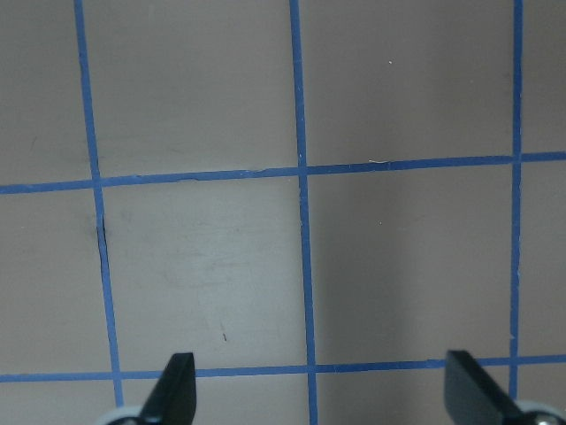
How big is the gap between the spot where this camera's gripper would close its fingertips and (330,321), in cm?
33.8

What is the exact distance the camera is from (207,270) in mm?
486

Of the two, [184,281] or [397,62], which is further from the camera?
[184,281]

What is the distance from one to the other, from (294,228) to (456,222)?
18.7 cm

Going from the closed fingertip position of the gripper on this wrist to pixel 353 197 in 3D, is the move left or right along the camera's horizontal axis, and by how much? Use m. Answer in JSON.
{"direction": "right", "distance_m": 0.065}

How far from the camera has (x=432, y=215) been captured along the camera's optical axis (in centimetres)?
47.0

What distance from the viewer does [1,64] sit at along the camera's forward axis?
46.6cm

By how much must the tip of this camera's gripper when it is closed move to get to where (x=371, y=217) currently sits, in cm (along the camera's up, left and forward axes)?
(5.2, -8.6, 31.2)

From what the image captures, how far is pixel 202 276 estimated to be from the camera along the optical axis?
487mm

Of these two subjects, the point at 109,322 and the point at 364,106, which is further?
the point at 109,322

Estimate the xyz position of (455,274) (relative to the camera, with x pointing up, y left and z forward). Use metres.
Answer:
(-0.073, -0.196, 0.477)

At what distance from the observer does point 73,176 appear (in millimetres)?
478

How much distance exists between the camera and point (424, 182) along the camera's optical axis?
0.466m

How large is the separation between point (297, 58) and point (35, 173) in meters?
0.332

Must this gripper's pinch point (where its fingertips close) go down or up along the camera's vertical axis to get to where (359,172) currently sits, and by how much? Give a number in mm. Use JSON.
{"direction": "up", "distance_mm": 104}

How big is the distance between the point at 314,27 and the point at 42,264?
0.423 m

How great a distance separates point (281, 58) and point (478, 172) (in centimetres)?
25.5

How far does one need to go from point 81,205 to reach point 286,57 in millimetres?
294

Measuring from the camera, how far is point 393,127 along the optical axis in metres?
0.461

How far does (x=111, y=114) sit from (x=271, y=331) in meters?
0.315

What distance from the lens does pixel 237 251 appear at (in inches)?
19.00

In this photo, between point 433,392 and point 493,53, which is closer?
point 493,53

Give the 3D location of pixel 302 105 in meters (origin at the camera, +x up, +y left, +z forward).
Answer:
(0.119, -0.017, 0.461)

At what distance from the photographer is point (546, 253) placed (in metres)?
0.471

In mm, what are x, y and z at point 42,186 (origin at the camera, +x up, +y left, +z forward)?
(30, 288, 481)
